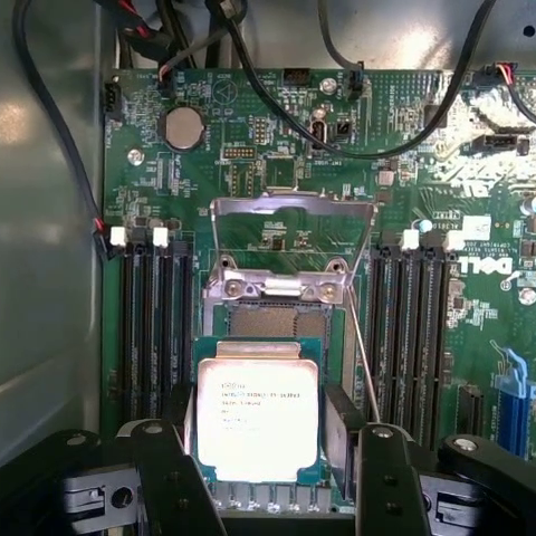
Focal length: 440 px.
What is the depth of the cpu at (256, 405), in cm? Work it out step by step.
Physical span ≈ 4.5 cm
Endpoints: (256, 483), (257, 341)
Span in pixels = sqrt((257 - 256)^2 + (483 - 341)^2) = 142 px
Depth = focal length * physical span / span in pixels = 440 * 4.5 / 142 = 13.9 cm
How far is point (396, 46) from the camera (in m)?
0.223
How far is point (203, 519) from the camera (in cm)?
7.1
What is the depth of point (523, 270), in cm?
21.3
